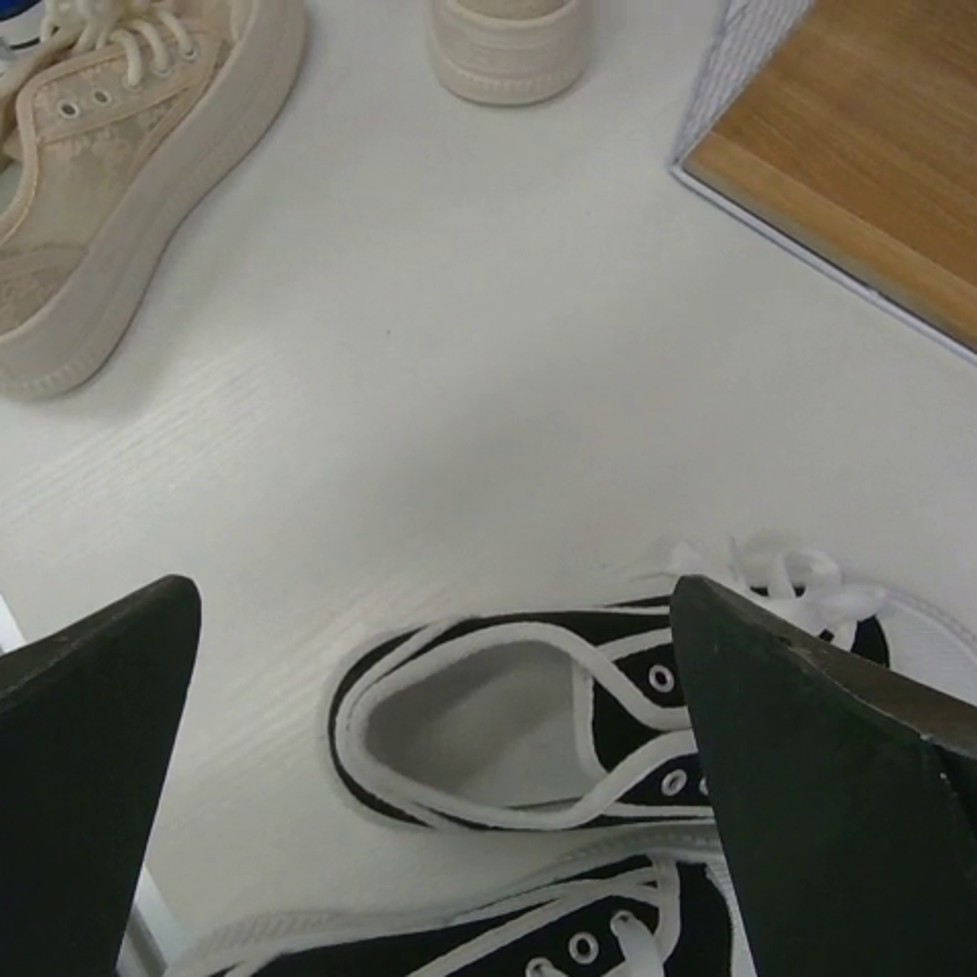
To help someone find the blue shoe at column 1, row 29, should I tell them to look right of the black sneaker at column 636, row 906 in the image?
no

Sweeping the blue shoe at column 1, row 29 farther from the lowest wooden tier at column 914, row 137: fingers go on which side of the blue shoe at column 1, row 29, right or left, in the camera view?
right

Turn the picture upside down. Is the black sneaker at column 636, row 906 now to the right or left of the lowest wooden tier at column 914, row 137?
right

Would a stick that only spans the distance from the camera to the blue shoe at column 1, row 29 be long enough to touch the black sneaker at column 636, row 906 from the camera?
yes

